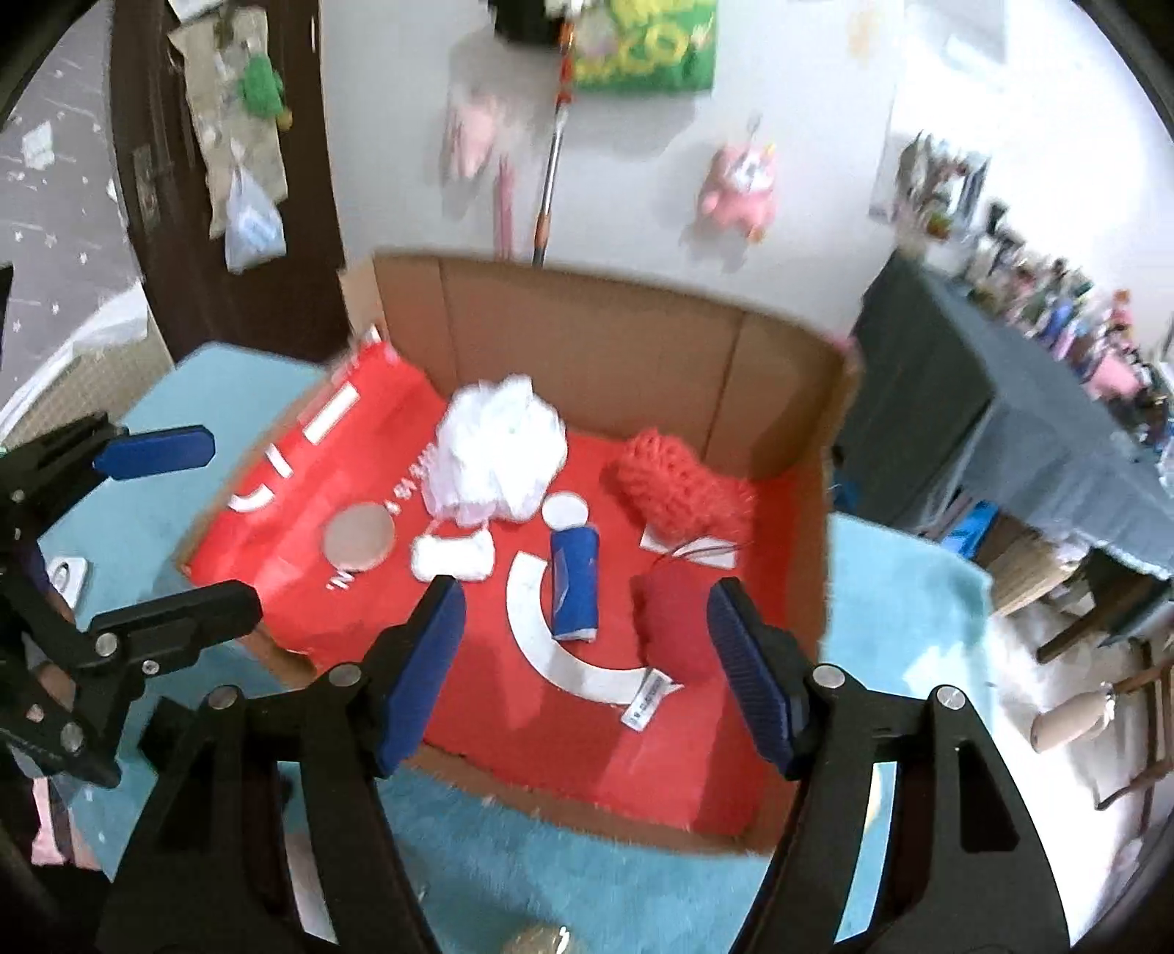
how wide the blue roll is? Roughly 2.7 cm
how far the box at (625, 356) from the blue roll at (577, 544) Roughly 12.9 cm
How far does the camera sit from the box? Roughly 29.9 cm
